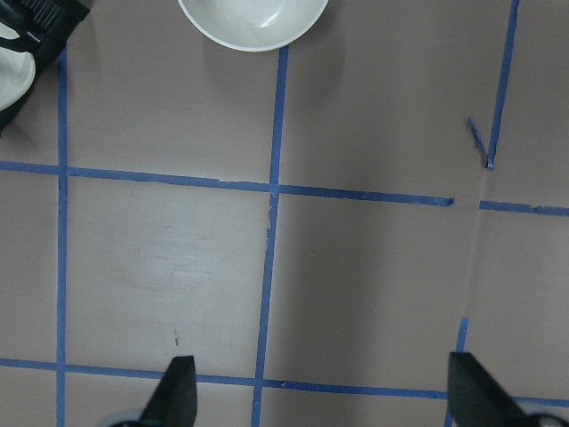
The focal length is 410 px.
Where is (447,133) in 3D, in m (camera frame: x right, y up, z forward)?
(0.181, 0.091, 0.464)

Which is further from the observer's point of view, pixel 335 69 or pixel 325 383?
pixel 325 383

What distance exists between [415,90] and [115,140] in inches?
13.36

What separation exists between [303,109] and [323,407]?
1.185 ft

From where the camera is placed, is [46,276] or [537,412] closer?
[46,276]

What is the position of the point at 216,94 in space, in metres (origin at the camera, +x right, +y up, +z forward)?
(-0.078, 0.133, 0.455)

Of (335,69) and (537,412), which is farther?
(537,412)

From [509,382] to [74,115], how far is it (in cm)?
60.6

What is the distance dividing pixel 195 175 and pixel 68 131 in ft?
0.484

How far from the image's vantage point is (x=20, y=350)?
0.496m

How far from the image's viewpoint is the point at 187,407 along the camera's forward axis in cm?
13.4

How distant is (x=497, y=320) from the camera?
49.8cm

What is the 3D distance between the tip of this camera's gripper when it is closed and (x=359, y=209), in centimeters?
33.0

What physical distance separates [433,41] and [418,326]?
12.86 inches

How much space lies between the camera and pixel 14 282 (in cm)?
48.4

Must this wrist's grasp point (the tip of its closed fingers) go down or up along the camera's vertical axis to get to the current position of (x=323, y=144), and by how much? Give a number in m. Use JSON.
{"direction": "up", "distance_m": 0.137}

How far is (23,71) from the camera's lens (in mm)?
416

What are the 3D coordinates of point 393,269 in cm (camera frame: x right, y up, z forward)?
(12.6, -6.4, 48.6)

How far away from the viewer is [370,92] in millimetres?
457

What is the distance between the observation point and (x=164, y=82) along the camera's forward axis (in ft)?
1.485

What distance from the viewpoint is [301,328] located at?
1.629 feet

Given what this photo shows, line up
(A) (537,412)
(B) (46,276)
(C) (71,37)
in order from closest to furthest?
(C) (71,37), (B) (46,276), (A) (537,412)

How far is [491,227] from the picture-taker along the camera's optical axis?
480 millimetres

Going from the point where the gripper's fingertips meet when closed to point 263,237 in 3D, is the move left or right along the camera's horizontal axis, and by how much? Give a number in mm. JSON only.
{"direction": "left", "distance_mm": 40}

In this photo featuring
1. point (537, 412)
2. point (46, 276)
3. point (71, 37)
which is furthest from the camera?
point (537, 412)

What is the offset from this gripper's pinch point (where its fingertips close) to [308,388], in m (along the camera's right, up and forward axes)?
(0.014, -0.156, 0.347)

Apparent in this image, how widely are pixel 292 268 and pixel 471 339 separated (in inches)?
9.26
